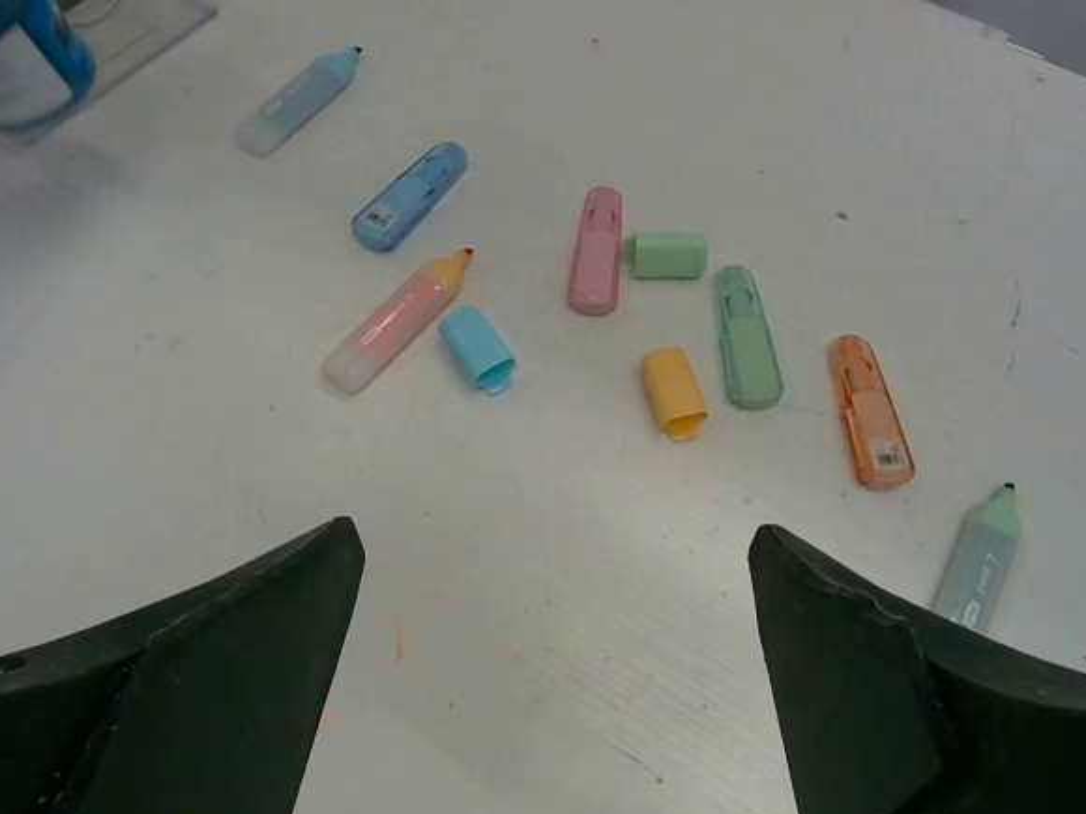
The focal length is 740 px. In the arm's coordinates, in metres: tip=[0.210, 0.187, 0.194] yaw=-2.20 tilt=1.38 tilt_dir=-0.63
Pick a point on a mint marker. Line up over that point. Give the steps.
Mint marker: at (985, 551)
Going straight down, the gripper lands at: (557, 699)
Gap right in the picture ≈ 0.193 m
Gap up in the picture ≈ 0.065 m
Picture right, in the arm's axes = (cos(yaw), sin(yaw)) = (cos(-2.20), sin(-2.20)) = (-0.589, -0.808)
Picture up, in the arm's axes = (-sin(yaw), cos(yaw)) = (0.808, -0.589)
Move = gap right · picture right + gap up · picture up = 0.193 · (-0.589, -0.808) + 0.065 · (0.808, -0.589) = (-0.061, -0.194) m
Target = tip + move = (0.210, 0.187) + (-0.061, -0.194) = (0.149, -0.007) m
Length of the move = √((-0.061)² + (-0.194)²) = 0.203 m
Lined up already (within 0.02 m)? 0.203 ≥ 0.02, so no
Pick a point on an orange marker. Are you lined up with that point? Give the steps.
Orange marker: at (880, 453)
Going straight down, the gripper lands at: (557, 699)
Gap right in the picture ≈ 0.151 m
Gap up in the picture ≈ 0.111 m
Picture right, in the arm's axes = (cos(yaw), sin(yaw)) = (cos(-2.20), sin(-2.20)) = (-0.589, -0.808)
Picture up, in the arm's axes = (-sin(yaw), cos(yaw)) = (0.808, -0.589)
Move = gap right · picture right + gap up · picture up = 0.151 · (-0.589, -0.808) + 0.111 · (0.808, -0.589) = (0.001, -0.187) m
Target = tip + move = (0.210, 0.187) + (0.001, -0.187) = (0.211, 0.000) m
Length of the move = √(0.001² + (-0.187)²) = 0.187 m
Lined up (within 0.02 m)? 0.187 ≥ 0.02, so no
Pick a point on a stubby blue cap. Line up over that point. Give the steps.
Stubby blue cap: at (474, 341)
Going straight down, the gripper lands at: (557, 699)
Gap right in the picture ≈ -0.045 m
Gap up in the picture ≈ 0.164 m
Picture right, in the arm's axes = (cos(yaw), sin(yaw)) = (cos(-2.20), sin(-2.20)) = (-0.589, -0.808)
Picture up, in the arm's axes = (-sin(yaw), cos(yaw)) = (0.808, -0.589)
Move = gap right · picture right + gap up · picture up = -0.045 · (-0.589, -0.808) + 0.164 · (0.808, -0.589) = (0.159, -0.060) m
Target = tip + move = (0.210, 0.187) + (0.159, -0.060) = (0.369, 0.127) m
Length of the move = √(0.159² + (-0.060)²) = 0.170 m
Lined up already (within 0.02 m)? 0.170 ≥ 0.02, so no
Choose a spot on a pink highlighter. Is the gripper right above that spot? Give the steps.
Pink highlighter: at (598, 242)
Going straight down, the gripper lands at: (557, 699)
Gap right in the picture ≈ 0.016 m
Gap up in the picture ≈ 0.234 m
Picture right, in the arm's axes = (cos(yaw), sin(yaw)) = (cos(-2.20), sin(-2.20)) = (-0.589, -0.808)
Picture up, in the arm's axes = (-sin(yaw), cos(yaw)) = (0.808, -0.589)
Move = gap right · picture right + gap up · picture up = 0.016 · (-0.589, -0.808) + 0.234 · (0.808, -0.589) = (0.180, -0.151) m
Target = tip + move = (0.210, 0.187) + (0.180, -0.151) = (0.390, 0.036) m
Length of the move = √(0.180² + (-0.151)²) = 0.235 m
Lined up (within 0.02 m)? 0.235 ≥ 0.02, so no
